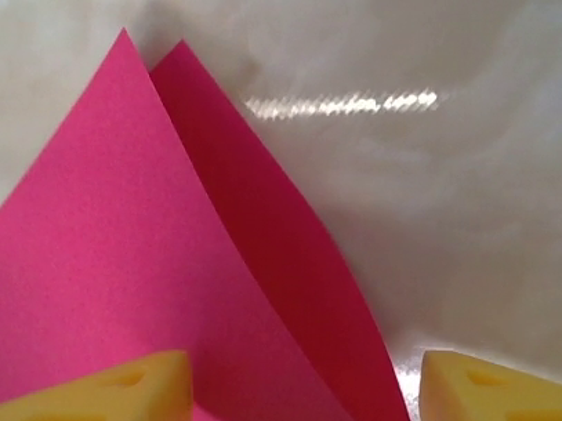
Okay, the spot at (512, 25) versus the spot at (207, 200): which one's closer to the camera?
spot at (512, 25)
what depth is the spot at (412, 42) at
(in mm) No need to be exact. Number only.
92
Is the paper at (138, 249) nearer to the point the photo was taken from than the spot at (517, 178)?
No.
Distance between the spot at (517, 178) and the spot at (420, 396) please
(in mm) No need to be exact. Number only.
41
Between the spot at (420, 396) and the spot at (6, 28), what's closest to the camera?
spot at (420, 396)
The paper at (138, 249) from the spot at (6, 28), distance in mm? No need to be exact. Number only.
58
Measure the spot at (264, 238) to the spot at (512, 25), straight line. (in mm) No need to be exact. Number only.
59
